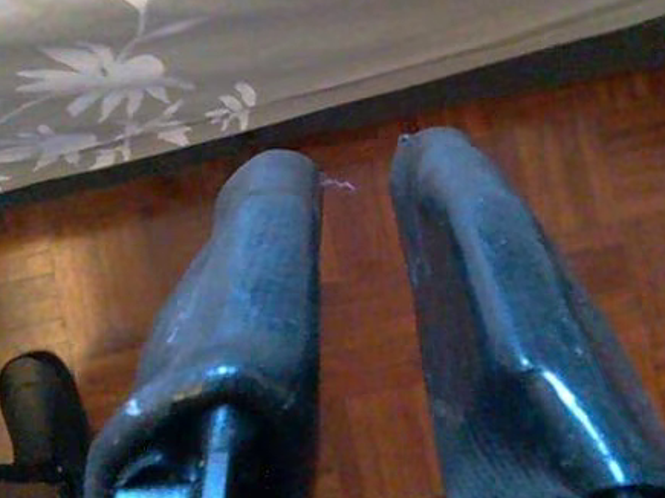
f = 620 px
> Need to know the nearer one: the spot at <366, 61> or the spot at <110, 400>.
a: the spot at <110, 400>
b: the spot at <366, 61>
b
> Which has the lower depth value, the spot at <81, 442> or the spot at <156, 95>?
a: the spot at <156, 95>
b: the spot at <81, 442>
a
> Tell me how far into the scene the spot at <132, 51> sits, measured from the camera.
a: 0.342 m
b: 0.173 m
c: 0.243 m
a
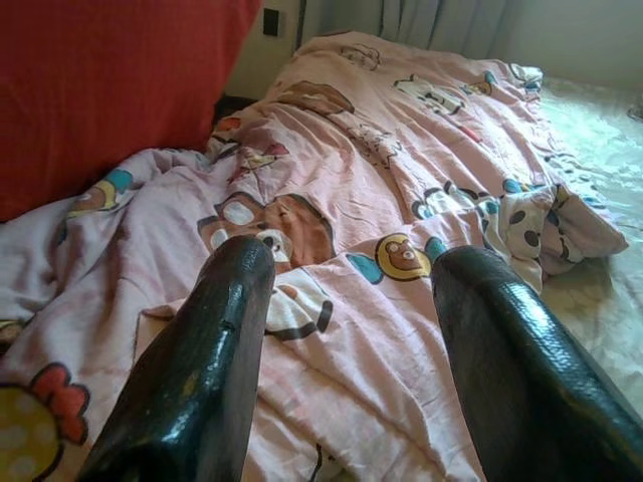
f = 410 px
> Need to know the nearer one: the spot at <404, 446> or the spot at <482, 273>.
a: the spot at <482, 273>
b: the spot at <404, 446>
a
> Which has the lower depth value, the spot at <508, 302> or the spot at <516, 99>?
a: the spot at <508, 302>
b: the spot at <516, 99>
a
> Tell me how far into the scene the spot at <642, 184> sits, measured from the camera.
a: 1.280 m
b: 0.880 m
b
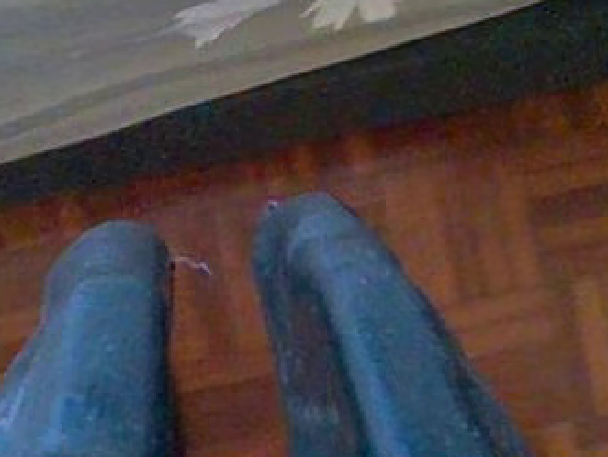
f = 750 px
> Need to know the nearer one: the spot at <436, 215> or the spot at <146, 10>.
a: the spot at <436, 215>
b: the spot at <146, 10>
b
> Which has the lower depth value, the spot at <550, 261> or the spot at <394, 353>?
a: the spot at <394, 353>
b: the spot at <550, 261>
a
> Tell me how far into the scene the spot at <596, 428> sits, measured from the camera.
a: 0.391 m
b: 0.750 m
b
